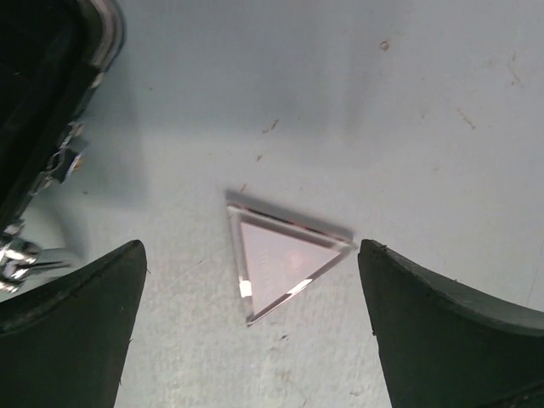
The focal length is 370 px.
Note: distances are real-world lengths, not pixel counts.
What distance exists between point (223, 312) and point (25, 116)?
0.132 meters

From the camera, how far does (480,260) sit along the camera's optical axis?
0.220m

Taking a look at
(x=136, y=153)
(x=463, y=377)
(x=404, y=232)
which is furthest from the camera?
(x=404, y=232)

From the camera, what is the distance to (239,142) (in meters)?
0.160

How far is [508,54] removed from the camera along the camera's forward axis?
0.172 metres

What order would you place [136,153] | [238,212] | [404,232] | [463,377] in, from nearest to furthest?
[463,377]
[136,153]
[238,212]
[404,232]

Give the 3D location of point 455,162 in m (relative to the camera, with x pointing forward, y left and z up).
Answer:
(0.189, -0.093, 0.021)

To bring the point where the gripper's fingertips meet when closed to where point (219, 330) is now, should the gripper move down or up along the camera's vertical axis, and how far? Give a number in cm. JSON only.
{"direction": "down", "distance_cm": 5.1}

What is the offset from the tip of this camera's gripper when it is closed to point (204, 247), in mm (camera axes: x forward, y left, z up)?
(27, 24, -3)

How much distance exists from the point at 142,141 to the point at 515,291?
242 mm

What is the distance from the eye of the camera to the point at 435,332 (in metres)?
0.088

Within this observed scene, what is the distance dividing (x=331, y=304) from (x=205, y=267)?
3.02 inches

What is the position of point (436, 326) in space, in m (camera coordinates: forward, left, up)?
(0.088, -0.039, -0.029)

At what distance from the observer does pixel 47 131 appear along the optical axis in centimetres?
10.7

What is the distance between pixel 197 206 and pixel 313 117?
66mm

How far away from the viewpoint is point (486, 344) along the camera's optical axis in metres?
0.069

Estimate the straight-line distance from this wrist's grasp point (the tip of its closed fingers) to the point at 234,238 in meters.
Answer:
0.030

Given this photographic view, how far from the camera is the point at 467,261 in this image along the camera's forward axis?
21.9cm

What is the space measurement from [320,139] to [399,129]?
0.039 metres

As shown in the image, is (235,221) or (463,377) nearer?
(463,377)

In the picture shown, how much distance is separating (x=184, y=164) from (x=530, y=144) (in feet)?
0.581

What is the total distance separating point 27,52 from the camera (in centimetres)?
10.2

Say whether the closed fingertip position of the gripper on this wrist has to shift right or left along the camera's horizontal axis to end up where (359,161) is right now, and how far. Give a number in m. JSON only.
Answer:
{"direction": "right", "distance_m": 0.050}

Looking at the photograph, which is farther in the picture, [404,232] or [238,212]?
[404,232]

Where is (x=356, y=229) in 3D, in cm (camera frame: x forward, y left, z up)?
(19.2, -4.4, -1.3)

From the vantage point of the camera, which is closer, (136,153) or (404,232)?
(136,153)

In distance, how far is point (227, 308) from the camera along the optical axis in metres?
0.194
